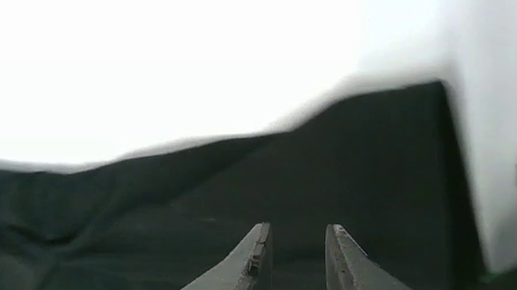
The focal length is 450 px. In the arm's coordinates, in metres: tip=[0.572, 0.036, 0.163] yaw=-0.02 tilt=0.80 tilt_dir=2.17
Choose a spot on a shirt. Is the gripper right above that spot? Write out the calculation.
Shirt: at (274, 175)
Where the gripper would land: (406, 161)
Gap right in the picture ≈ -0.090 m
Gap up in the picture ≈ -0.020 m
Picture right, in the arm's axes = (cos(yaw), sin(yaw)) = (cos(-0.02), sin(-0.02)) = (1.000, -0.020)
Picture up, in the arm's axes = (-sin(yaw), cos(yaw)) = (0.020, 1.000)
Move = gap right × picture right + gap up × picture up = -0.090 × (1.000, -0.020) + (-0.020) × (0.020, 1.000) = (-0.090, -0.018) m
Goal = tip + move = (0.572, 0.036) + (-0.090, -0.018) = (0.482, 0.018) m
Length of the move = √((-0.090)² + (-0.018)²) = 0.092 m
Lined up (within 0.02 m)? 0.092 ≥ 0.02, so no
